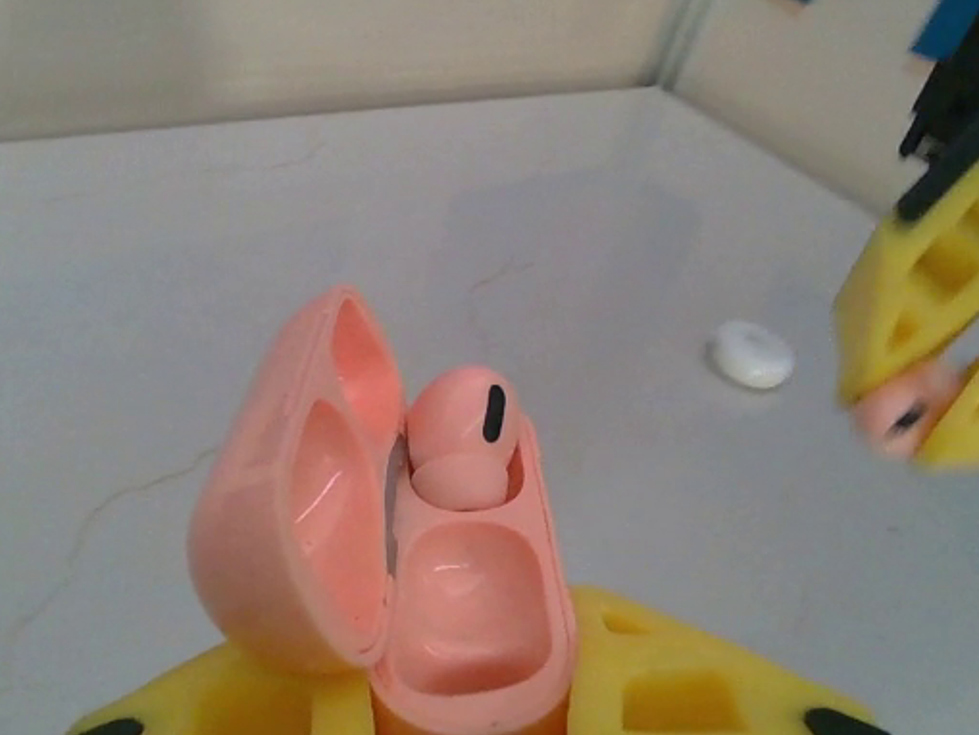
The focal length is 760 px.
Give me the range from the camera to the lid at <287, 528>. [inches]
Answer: The lid at <287, 528> sits about 2.5 in away.
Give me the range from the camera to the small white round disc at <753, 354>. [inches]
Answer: The small white round disc at <753, 354> sits about 17.5 in away.
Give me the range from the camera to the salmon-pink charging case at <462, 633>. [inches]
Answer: The salmon-pink charging case at <462, 633> sits about 3.0 in away.
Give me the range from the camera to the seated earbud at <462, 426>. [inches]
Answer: The seated earbud at <462, 426> sits about 3.8 in away.
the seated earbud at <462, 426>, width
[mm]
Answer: Just about 14 mm.
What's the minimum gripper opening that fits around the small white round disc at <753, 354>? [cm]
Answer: Probably around 4.9 cm.
